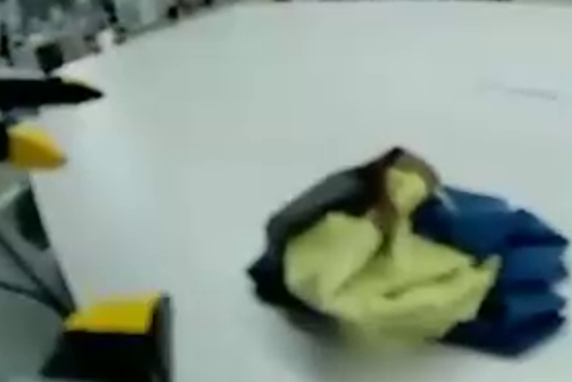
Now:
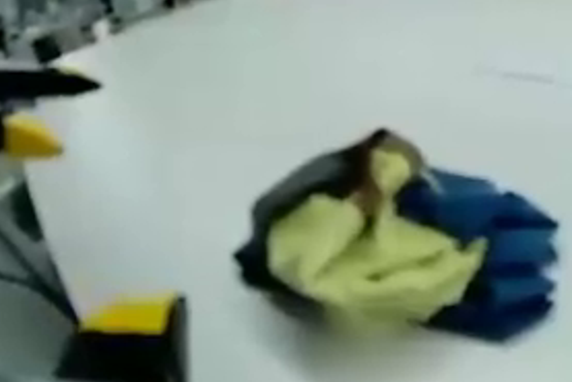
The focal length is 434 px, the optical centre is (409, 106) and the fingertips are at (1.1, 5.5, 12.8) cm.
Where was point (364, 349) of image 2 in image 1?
[379, 365]
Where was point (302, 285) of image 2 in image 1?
[320, 303]
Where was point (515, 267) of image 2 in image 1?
[527, 284]
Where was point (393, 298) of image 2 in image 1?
[410, 315]
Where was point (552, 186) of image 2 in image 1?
[561, 202]
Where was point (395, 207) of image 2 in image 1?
[411, 225]
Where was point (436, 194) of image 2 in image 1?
[450, 212]
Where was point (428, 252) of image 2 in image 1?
[444, 270]
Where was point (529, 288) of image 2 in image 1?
[541, 304]
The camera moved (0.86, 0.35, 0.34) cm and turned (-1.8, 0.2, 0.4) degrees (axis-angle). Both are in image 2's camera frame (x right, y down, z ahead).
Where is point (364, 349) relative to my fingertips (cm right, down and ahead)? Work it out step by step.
In image 1: (379, 365)
Lens distortion: significant, but it mostly cancels in the depth
Without the rotation = (379, 365) rotated by (1.8, -0.2, -0.4) degrees = (380, 347)
Shift in x = 380 - 364 = 16 px
Pixels from centre = 380 - 409 = -29 px
Depth = (focal length * move right - pixels from centre * move ahead) / shift = (434 * 0.86 - (-29) * 0.34) / 16 = (373.24 - (-9.86)) / 16 = 383.1 / 16 = 23.9 cm
Right of the camera ≈ -2.8 cm
Down from the camera ≈ 15.1 cm
Offset = (right, down, depth) - fingertips = (-2.8, 15.1, 23.9) - (1.1, 5.5, 12.8) = (-3.9, 9.6, 11.1) cm
Would closing now pinch that exact spot? no
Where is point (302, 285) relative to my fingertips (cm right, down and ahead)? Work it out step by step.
In image 1: (320, 303)
Lens distortion: significant, but it mostly cancels in the depth
Without the rotation = (320, 303) rotated by (1.8, -0.2, -0.4) degrees = (321, 288)
Shift in x = 321 - 302 = 19 px
Pixels from centre = 321 - 409 = -88 px
Depth = (focal length * move right - pixels from centre * move ahead) / shift = (434 * 0.86 - (-88) * 0.34) / 19 = (373.24 - (-29.92)) / 19 = 403.16 / 19 = 21.2 cm
Right of the camera ≈ -5.7 cm
Down from the camera ≈ 9.5 cm
Offset = (right, down, depth) - fingertips = (-5.7, 9.5, 21.2) - (1.1, 5.5, 12.8) = (-6.8, 4.0, 8.4) cm
Would closing now pinch that exact spot? no
